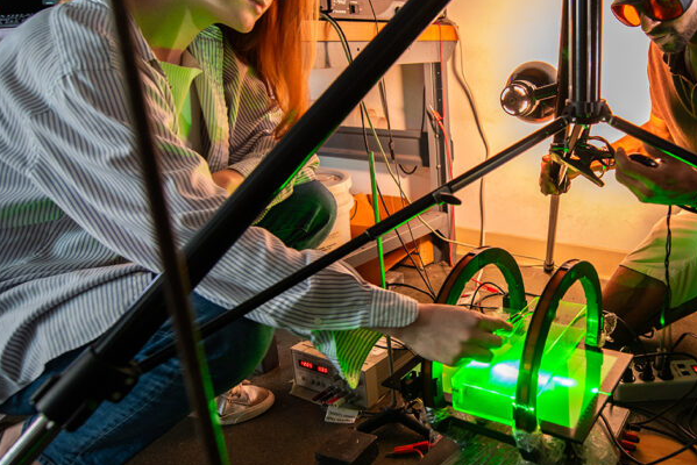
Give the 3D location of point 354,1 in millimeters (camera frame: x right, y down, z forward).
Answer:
(24, -660, 1697)

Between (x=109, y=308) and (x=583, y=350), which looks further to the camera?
(x=583, y=350)

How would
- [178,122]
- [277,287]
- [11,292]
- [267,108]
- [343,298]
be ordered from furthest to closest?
[267,108] > [178,122] > [11,292] > [343,298] > [277,287]

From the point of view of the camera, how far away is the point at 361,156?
2.46 meters

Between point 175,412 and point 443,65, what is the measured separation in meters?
1.49

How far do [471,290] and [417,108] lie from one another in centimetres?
80

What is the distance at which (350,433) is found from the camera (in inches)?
49.8

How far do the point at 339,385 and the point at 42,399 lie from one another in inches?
39.7

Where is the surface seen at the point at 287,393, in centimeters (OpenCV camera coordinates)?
(-14, 40, 152)

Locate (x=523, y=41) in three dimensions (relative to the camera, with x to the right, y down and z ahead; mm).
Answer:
(593, -649, 1925)

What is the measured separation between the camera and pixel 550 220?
1.63 m

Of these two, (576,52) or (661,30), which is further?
(661,30)

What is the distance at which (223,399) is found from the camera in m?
1.44

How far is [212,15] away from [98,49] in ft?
0.97

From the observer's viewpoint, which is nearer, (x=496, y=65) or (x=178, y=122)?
(x=178, y=122)

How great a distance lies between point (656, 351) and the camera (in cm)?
139

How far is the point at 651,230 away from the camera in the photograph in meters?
1.75

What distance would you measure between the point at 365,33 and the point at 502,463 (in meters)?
1.19

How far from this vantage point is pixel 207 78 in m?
1.18

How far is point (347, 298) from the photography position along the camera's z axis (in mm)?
735

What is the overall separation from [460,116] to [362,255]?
27.5 inches

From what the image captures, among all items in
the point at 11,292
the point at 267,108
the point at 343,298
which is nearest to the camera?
the point at 343,298

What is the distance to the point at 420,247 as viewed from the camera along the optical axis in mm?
2267
